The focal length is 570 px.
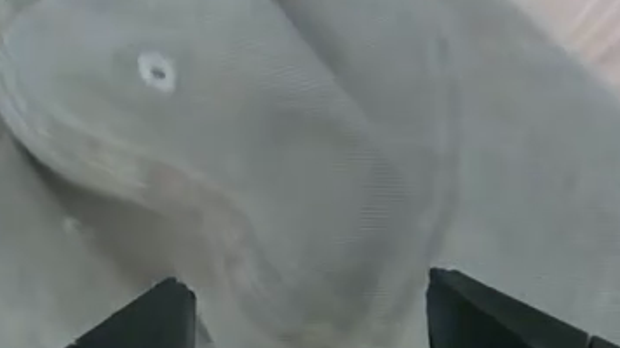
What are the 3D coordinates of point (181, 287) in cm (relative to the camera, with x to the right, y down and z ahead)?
(-2.2, 2.0, 9.5)

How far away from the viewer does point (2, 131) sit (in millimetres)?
130

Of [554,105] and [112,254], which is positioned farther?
[554,105]

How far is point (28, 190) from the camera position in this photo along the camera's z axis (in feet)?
0.422

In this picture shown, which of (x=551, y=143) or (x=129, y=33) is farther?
(x=551, y=143)

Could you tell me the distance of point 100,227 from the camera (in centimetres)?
13.1

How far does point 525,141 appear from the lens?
15.0cm

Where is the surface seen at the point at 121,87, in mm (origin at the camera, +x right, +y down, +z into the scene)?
(-42, -19, 121)

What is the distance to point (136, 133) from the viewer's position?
0.123 meters

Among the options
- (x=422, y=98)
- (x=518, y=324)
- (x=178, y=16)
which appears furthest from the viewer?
(x=422, y=98)

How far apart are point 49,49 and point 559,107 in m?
0.126

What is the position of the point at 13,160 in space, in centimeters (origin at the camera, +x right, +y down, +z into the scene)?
(-7.1, -0.3, 12.9)

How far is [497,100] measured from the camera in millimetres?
149

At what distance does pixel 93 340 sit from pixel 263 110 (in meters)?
0.065

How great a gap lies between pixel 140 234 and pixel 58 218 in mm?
20

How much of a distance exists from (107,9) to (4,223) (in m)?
0.056

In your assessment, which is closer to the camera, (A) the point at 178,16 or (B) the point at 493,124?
(A) the point at 178,16

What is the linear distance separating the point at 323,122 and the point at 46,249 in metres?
0.072

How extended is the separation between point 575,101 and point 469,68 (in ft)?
0.100

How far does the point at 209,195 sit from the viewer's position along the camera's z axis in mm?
126

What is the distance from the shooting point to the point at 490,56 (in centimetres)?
14.9

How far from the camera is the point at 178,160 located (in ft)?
0.407

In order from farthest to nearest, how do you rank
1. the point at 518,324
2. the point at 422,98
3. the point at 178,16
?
the point at 422,98
the point at 178,16
the point at 518,324
